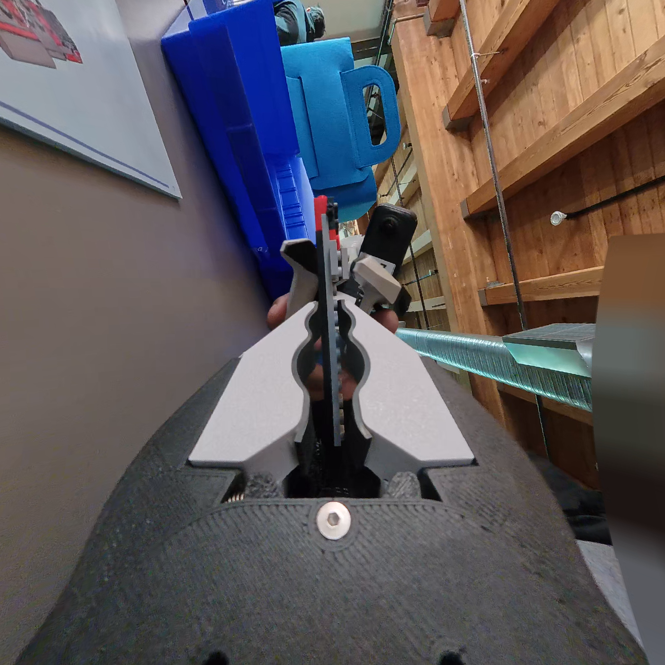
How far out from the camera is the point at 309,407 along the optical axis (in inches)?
3.02

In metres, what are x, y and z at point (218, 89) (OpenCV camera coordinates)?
(-0.089, -0.189, 0.217)

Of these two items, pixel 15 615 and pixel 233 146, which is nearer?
pixel 15 615

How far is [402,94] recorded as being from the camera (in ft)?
13.126

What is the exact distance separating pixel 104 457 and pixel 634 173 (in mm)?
3319

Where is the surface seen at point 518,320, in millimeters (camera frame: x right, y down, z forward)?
(2424, -156, 3632)

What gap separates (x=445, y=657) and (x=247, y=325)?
25.7cm

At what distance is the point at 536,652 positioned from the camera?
37mm

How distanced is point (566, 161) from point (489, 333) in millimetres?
2066

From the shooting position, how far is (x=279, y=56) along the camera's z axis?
41.5cm

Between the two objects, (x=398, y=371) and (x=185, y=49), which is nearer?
(x=398, y=371)

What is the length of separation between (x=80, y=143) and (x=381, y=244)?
22.9 centimetres

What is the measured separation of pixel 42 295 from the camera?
71 mm

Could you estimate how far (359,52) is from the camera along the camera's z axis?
4326 mm

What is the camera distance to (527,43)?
268.9 centimetres

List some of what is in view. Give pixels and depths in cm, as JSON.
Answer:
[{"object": "silver duct", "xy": [486, 363], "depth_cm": 293.5}, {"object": "lego assembly", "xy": [328, 360], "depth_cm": 13.4}, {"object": "light blue felt bag", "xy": [334, 118], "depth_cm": 57.8}]

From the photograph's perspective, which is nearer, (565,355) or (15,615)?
(15,615)

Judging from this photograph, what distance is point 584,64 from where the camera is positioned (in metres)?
2.242
